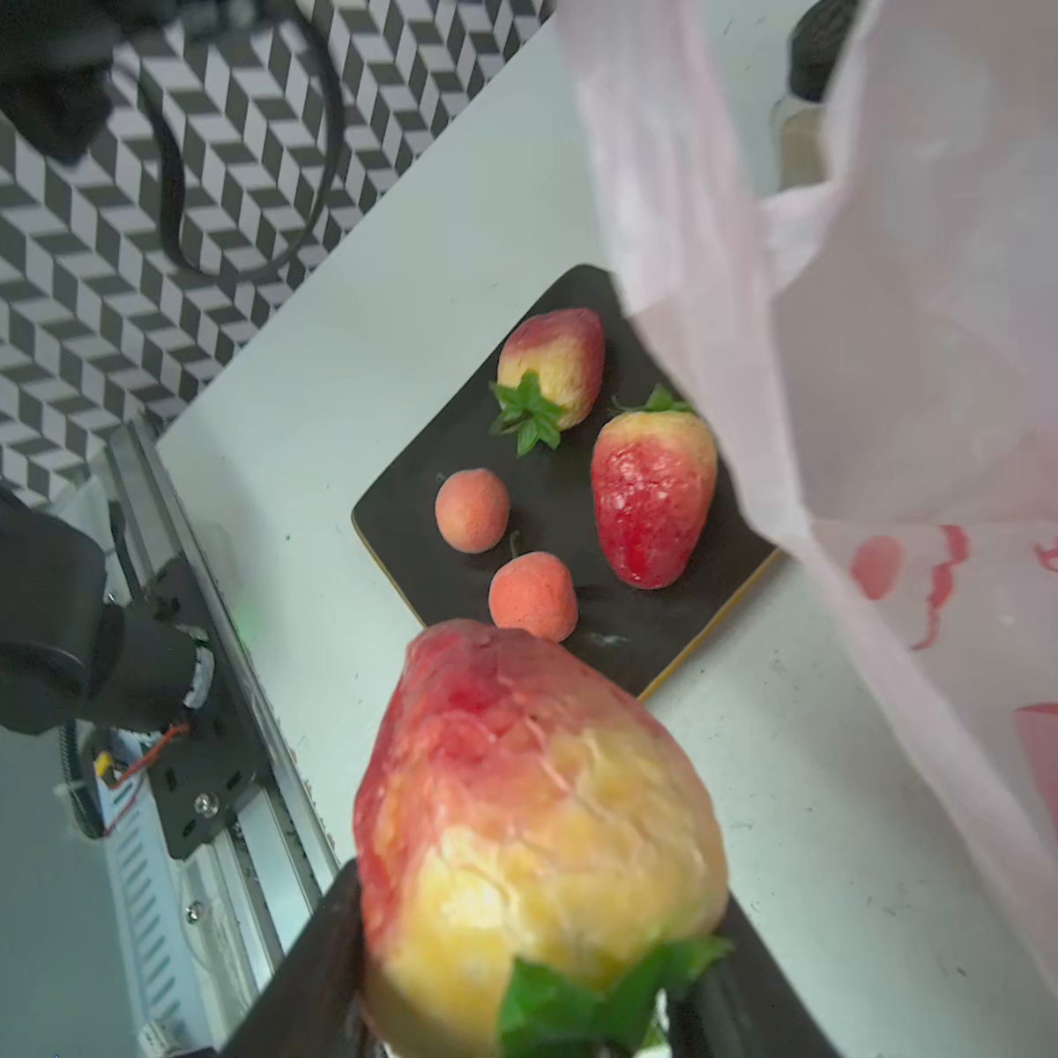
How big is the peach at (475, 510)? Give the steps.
Physical size ~ 3.8 cm
Opposite edges: (435, 510), (509, 510)
Apparent size = 509 - 435 = 74 px
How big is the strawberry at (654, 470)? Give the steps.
Physical size ~ 8.2 cm
Opposite edges: (654, 391), (654, 588)
Apparent size = 588 - 391 = 197 px
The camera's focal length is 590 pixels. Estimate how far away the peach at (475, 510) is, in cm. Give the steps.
Distance = focal length * physical size / apparent size = 590 * 3.8 / 74 = 30.3 cm
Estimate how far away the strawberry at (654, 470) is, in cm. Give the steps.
Distance = focal length * physical size / apparent size = 590 * 8.2 / 197 = 24.6 cm
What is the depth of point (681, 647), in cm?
25.0
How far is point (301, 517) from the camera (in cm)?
38.9
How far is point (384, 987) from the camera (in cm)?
7.1
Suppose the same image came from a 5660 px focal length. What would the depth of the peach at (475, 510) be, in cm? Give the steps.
Distance = focal length * physical size / apparent size = 5660 * 3.8 / 74 = 290.6 cm
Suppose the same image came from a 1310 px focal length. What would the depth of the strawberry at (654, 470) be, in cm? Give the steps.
Distance = focal length * physical size / apparent size = 1310 * 8.2 / 197 = 54.5 cm
